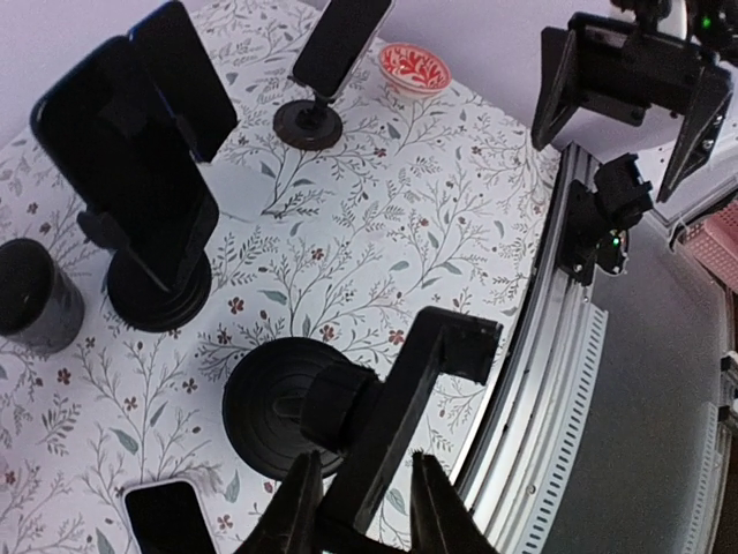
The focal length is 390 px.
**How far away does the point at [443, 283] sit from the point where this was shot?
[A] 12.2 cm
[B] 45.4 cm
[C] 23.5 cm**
[B]

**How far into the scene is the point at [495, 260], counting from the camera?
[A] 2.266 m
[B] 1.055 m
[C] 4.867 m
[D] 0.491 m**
[D]

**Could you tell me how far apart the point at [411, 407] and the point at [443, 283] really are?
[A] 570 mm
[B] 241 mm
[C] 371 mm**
[C]

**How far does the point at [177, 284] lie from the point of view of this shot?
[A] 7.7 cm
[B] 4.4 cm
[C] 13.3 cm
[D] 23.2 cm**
[D]

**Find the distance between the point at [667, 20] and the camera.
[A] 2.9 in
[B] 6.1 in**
[B]

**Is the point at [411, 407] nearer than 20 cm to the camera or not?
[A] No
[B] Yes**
[B]

